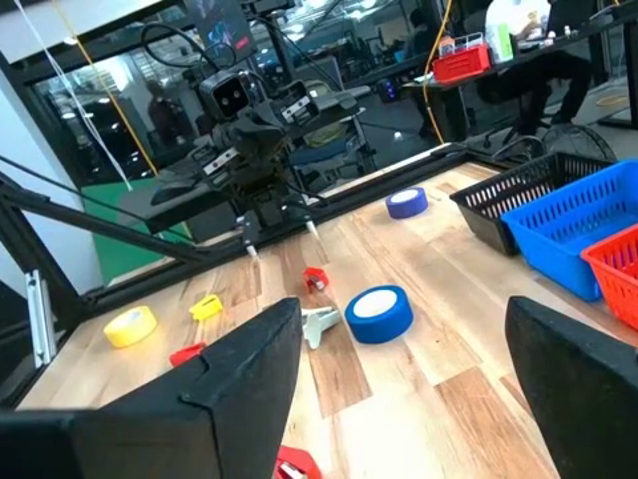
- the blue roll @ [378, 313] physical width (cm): 5.9
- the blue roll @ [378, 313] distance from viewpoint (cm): 39.4
